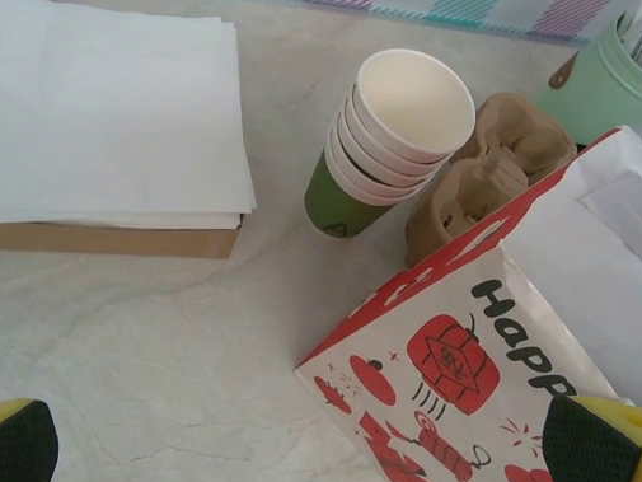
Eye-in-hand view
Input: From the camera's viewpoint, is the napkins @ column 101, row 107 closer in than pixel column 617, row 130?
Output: No
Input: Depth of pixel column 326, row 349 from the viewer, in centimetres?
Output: 34.9 cm
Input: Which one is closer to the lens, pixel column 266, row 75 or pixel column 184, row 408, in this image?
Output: Pixel column 184, row 408
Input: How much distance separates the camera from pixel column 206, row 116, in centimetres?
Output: 40.9 cm
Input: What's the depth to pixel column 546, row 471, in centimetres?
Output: 22.6 cm
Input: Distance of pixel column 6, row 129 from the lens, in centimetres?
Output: 34.7 cm
